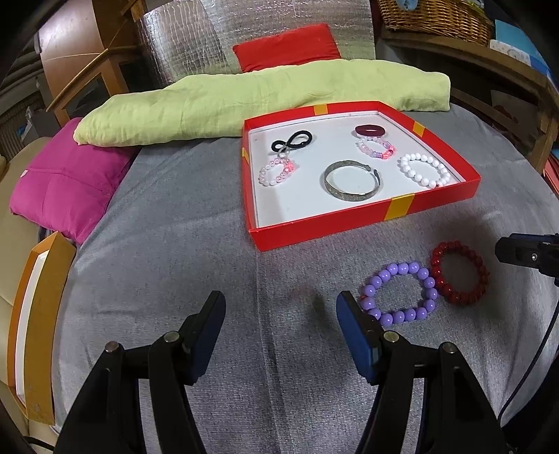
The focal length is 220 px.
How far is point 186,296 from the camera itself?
176 mm

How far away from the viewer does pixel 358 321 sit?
8.7cm

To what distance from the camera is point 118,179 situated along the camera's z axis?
36.2 centimetres

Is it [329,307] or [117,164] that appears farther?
[117,164]

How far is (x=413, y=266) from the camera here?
143mm

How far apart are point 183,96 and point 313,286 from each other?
0.411 meters

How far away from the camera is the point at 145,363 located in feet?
0.202

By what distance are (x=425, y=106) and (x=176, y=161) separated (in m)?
0.556

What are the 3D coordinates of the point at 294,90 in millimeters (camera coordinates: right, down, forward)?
(29, -284, 335)

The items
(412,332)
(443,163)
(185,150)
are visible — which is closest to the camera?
(412,332)

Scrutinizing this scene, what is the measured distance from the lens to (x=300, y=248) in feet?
0.609

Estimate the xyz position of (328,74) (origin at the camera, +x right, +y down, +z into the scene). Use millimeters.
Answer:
(105, -352, 350)

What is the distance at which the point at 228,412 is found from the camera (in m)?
0.111

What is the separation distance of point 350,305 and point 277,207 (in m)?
0.141

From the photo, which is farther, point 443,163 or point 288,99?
point 288,99

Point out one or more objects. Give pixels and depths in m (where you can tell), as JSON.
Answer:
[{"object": "white bead bracelet", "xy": [405, 163]}, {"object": "orange box lid", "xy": [38, 314]}, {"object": "red tray", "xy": [332, 225], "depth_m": 0.178}, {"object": "magenta cushion", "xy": [66, 188]}, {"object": "black hair tie", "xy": [293, 139]}, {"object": "silver bangle", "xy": [335, 190]}]

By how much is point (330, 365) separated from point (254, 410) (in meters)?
0.061

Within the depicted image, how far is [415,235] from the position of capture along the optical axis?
0.544ft
